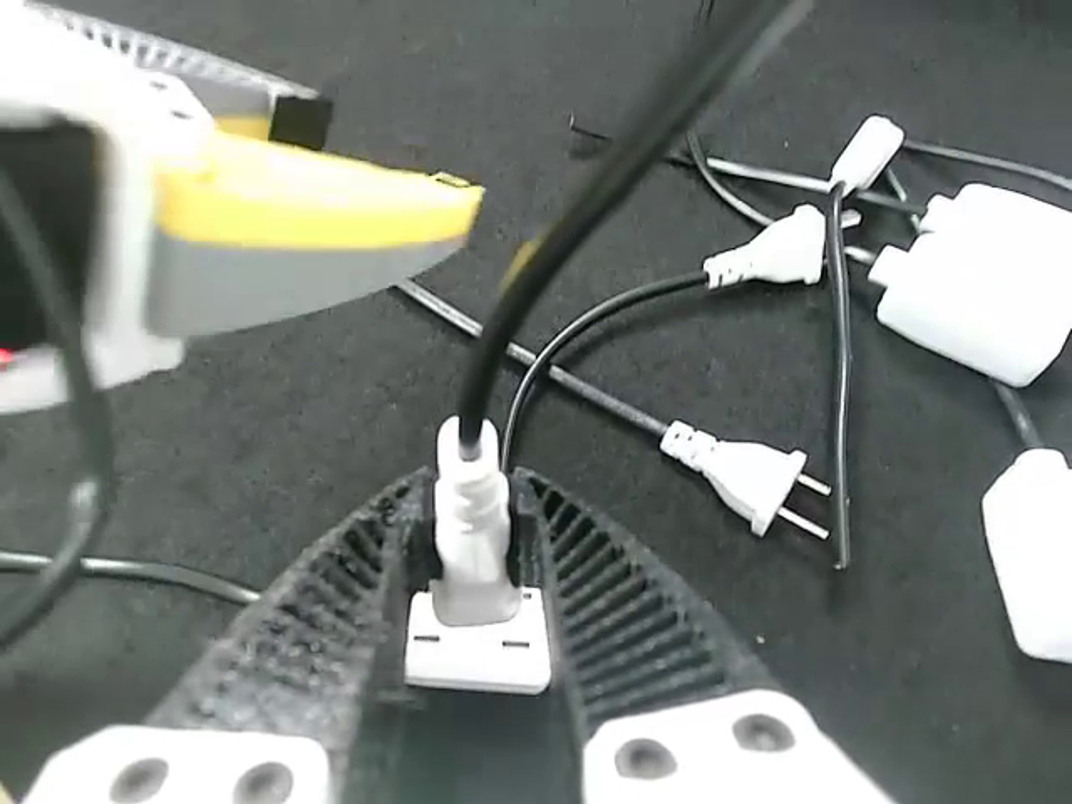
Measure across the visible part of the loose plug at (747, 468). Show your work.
Real size ≈ 2.1 cm
Endpoints: (736, 513), (754, 442)
Apparent size = √((754 − 736)² + (513 − 442)²) = 73 px
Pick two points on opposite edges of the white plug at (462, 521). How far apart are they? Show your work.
Real size ≈ 1.2 cm
Endpoints: (434, 524), (509, 516)
Apparent size = √((509 − 434)² + (524 − 516)²) = 75 px
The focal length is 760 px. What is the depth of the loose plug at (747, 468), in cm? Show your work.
Depth = focal length × real size / apparent size = 760 × 2.1 / 73 = 21.9 cm
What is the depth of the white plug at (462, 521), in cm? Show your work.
Depth = focal length × real size / apparent size = 760 × 1.2 / 75 = 12.2 cm
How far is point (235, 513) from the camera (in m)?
0.23
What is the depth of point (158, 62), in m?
0.15
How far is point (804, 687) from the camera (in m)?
0.20
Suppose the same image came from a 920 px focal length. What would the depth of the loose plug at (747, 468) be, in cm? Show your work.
Depth = focal length × real size / apparent size = 920 × 2.1 / 73 = 26.5 cm
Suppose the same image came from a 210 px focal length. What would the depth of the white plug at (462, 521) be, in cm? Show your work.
Depth = focal length × real size / apparent size = 210 × 1.2 / 75 = 3.4 cm
